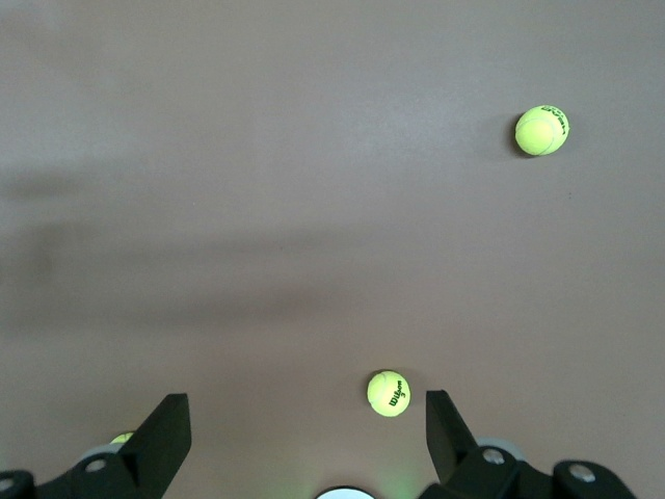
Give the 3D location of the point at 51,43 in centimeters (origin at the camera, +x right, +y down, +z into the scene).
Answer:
(-41.6, -30.5, 58.4)

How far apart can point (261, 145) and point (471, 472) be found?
0.566 meters

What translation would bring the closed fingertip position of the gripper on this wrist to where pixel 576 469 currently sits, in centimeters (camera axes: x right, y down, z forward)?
(7.0, -0.7, -6.7)

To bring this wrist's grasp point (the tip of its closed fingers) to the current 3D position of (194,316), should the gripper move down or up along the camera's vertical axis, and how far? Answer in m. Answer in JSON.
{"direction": "down", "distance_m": 0.048}

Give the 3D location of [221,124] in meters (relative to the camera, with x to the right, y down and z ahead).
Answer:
(-0.169, -0.190, 0.599)

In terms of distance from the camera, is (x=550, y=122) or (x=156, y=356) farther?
(x=156, y=356)

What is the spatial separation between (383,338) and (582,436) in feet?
1.266

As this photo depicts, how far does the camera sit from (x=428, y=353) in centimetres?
66.3

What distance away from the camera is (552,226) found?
2.010 feet

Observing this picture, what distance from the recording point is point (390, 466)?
2.327 ft

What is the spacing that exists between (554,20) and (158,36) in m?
0.562

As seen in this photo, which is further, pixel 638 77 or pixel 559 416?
pixel 559 416

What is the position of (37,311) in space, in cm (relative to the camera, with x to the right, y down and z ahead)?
(-50.1, 10.2, 67.2)

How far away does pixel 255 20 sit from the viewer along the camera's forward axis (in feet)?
1.864

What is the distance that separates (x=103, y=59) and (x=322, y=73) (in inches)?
12.76

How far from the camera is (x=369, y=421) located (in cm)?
69.2

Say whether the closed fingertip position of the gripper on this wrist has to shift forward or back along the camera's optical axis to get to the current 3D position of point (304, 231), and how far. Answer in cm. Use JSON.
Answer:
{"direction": "forward", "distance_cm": 46.4}

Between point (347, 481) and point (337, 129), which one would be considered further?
point (347, 481)

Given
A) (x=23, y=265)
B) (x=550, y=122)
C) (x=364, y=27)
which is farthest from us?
(x=23, y=265)

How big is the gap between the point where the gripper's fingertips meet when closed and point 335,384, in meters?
0.542

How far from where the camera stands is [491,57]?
0.567m

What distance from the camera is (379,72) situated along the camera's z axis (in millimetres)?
576

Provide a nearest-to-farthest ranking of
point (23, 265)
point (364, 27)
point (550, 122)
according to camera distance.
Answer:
point (550, 122)
point (364, 27)
point (23, 265)

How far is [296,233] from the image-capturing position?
0.630 meters

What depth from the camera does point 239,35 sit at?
1.880 feet

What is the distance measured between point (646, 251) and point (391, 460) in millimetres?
539

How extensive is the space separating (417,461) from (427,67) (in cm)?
64.8
